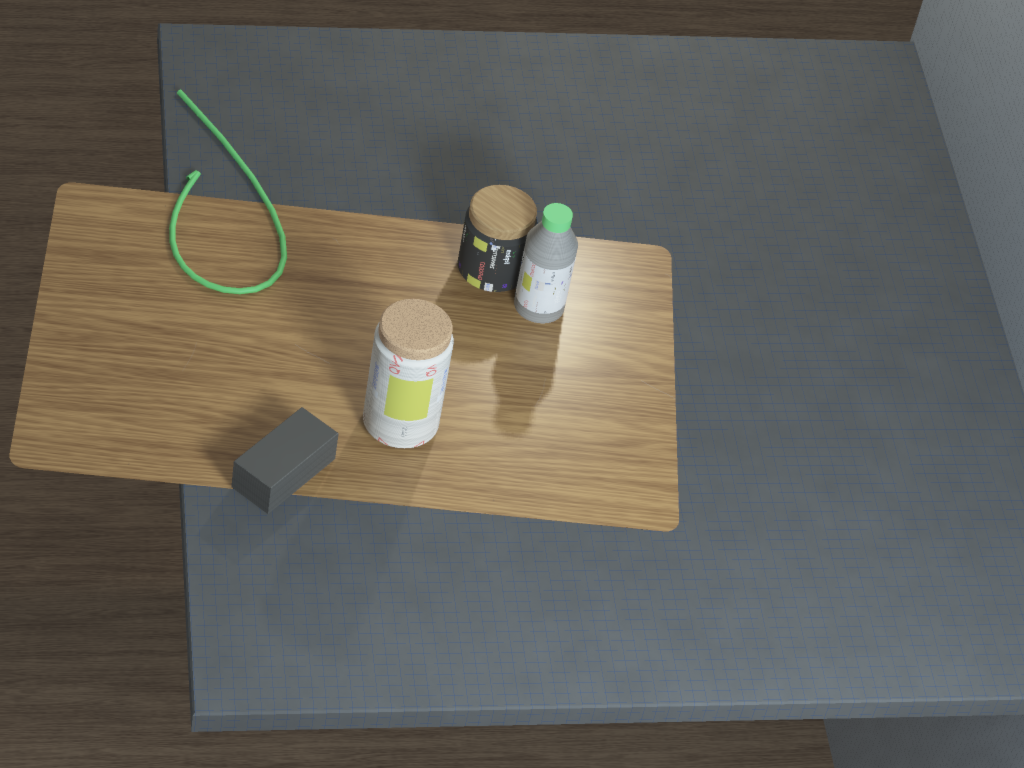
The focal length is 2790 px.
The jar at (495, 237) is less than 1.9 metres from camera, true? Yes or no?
no
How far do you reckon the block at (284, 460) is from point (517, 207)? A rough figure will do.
0.4 metres
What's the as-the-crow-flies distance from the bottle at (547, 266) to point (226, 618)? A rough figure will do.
0.5 metres
